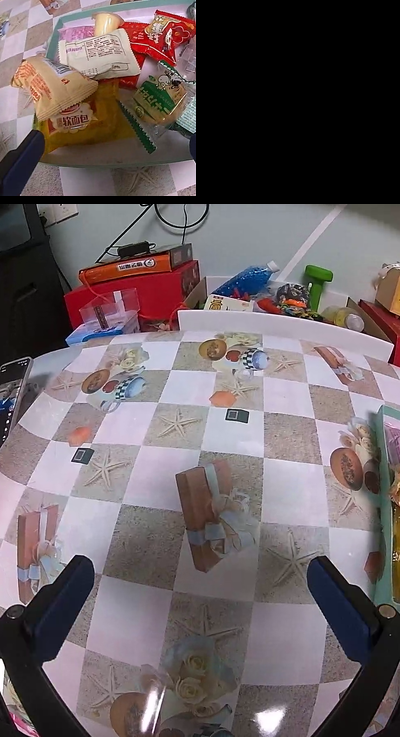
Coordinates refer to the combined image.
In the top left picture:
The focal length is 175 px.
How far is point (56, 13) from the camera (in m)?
0.329
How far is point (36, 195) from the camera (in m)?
0.165
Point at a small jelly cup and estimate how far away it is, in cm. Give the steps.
Position in the image: (105, 23)
Opposite edges: (94, 24), (124, 22)
Size in pixels = sqrt((124 - 94)^2 + (24 - 22)^2) = 30 px
Real size: about 4.4 cm
Depth = focal length * real size / size in pixels = 175 * 4.4 / 30 = 25.7 cm
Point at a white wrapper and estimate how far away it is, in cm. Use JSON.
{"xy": [101, 56], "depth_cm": 19.1}
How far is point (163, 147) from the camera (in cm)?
17.1
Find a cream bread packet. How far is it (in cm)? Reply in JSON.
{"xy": [53, 87], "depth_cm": 14.4}
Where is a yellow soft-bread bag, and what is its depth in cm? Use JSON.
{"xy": [81, 124], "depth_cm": 15.9}
